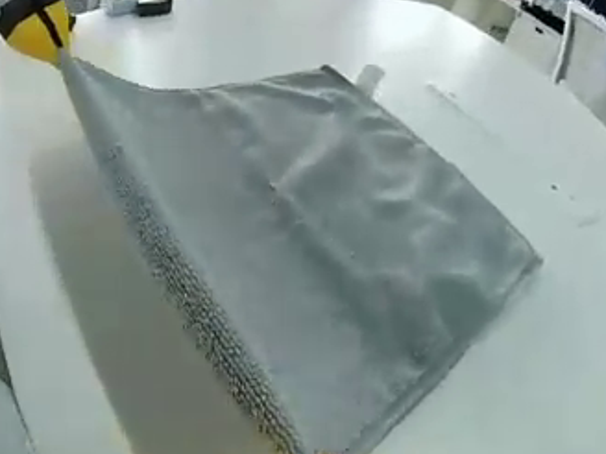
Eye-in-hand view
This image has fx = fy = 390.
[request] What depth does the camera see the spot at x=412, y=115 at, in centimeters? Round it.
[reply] Around 46 centimeters
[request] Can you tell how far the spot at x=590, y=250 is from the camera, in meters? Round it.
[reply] Around 0.38 meters
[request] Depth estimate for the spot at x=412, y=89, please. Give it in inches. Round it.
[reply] Around 20 inches
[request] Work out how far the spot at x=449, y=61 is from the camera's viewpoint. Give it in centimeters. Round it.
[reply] Around 66 centimeters
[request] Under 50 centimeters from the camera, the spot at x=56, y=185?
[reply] Yes
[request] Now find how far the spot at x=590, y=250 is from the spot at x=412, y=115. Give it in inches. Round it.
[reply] Around 11 inches
